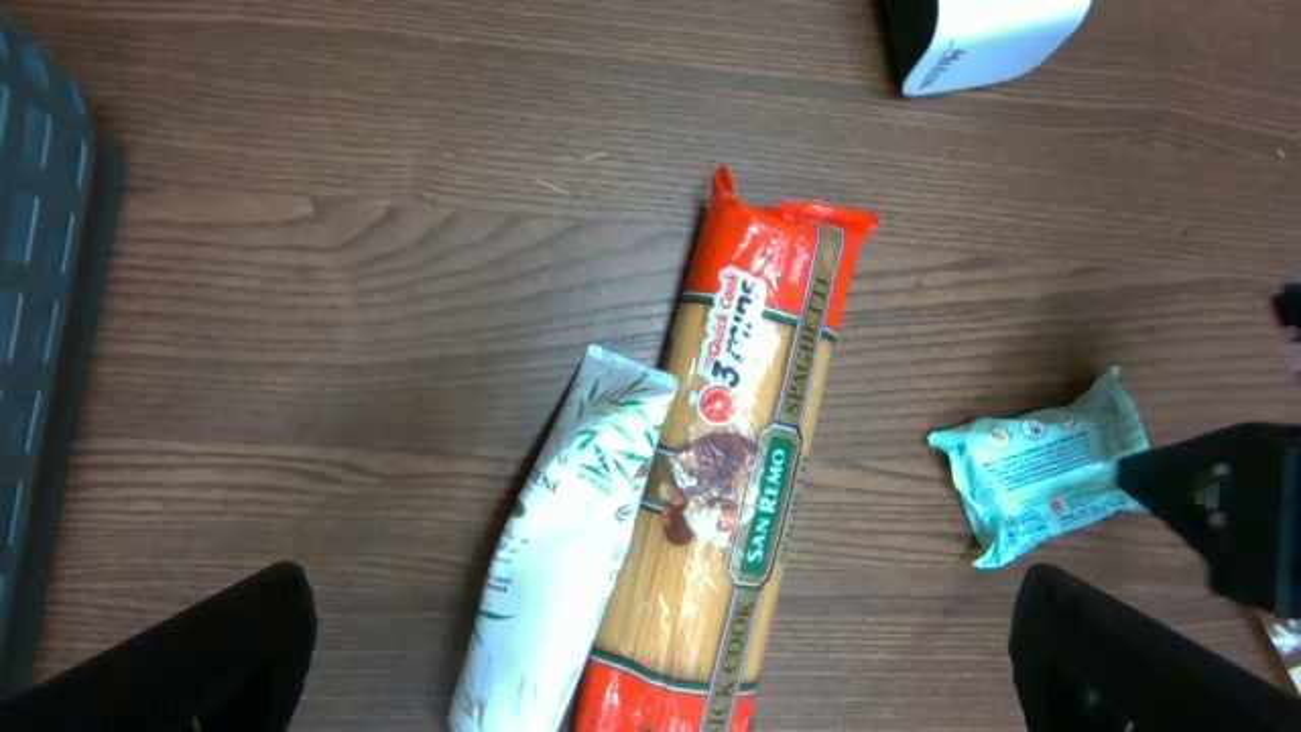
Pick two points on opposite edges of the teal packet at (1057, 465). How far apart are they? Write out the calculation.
True size ≈ 11.0 cm
Edge pixels: (962, 501), (1144, 433)
Size in pixels = √((1144 - 962)² + (501 - 433)²) = 194 px
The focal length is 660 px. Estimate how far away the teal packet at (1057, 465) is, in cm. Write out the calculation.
Depth = focal length · true size / size in pixels = 660 · 11.0 / 194 = 37.4 cm
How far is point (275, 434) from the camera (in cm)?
31.9
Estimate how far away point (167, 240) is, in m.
0.316
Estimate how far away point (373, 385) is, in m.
0.327
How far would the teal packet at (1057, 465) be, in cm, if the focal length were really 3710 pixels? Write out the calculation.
Depth = focal length · true size / size in pixels = 3710 · 11.0 / 194 = 210.4 cm
